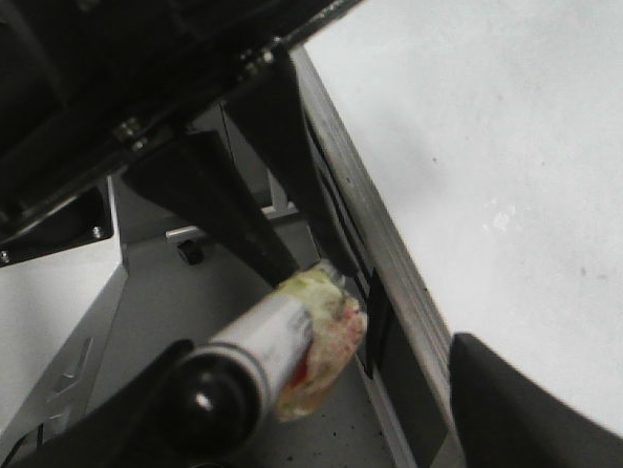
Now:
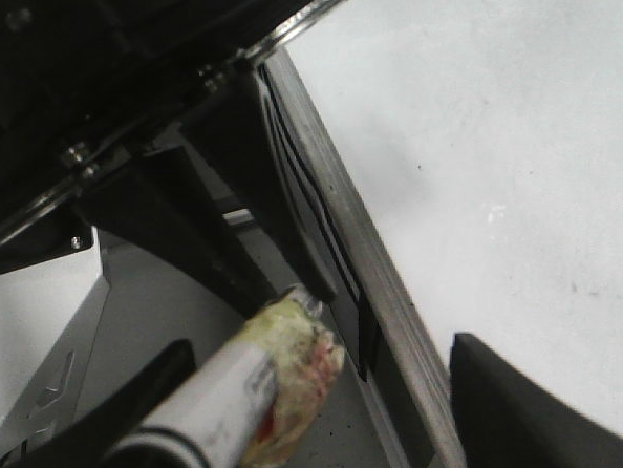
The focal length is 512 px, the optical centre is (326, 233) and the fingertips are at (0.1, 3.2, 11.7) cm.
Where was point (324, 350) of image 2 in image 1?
[351, 310]
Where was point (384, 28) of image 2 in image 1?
[402, 29]
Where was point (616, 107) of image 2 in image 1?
out of view
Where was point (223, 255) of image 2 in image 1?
[256, 229]
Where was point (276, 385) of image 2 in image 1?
[311, 333]
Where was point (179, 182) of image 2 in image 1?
[214, 159]
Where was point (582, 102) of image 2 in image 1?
[593, 96]
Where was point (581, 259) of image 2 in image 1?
[590, 244]
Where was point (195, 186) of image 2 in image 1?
[228, 164]
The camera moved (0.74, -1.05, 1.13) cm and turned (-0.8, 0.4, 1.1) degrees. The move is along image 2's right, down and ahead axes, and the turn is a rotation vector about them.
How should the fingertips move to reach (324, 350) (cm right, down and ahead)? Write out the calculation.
In image 1: (351, 310)
Lens distortion: small
Corrected for the turn = (351, 310) rotated by (0.8, -0.4, -1.1) degrees = (349, 302)
Shift in y = 302 − 350 = -48 px
Pixels from centre = 302 − 233 = 69 px
Depth = (focal length × move down − pixels from centre × move ahead) ÷ shift = (512 × (-1.05) − 69 × 1.13) ÷ (-48) = (-537.6 − 77.97) ÷ (-48) = -615.57 ÷ (-48) = 12.8 cm
Right of the camera = (x − centre x) × depth ÷ focal length = (324 − 326) × 12.8 ÷ 512 = -0.1 cm
Down from the camera = (y − centre y) × depth ÷ focal length = (350 − 233) × 12.8 ÷ 512 = 2.9 cm
From the fingertips = (right, down, depth) − fingertips = (-0.1, 2.9, 12.8) − (0.1, 3.2, 11.7) = (-0.2, -0.3, 1.1) cm
Between the fingers? maybe
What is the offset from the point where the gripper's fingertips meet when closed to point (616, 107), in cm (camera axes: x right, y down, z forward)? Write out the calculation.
In image 1: out of view, so can't triangulate
Depth by eye ≈ 20.6 cm
Right of the camera ≈ 11.5 cm
Down from the camera ≈ -5.0 cm
From the fingertips = (right, down, depth) − fingertips = (11.5, -5.0, 20.6) − (0.1, 3.2, 11.7) = (11.4, -8.2, 8.9) cm
Between the fingers? no
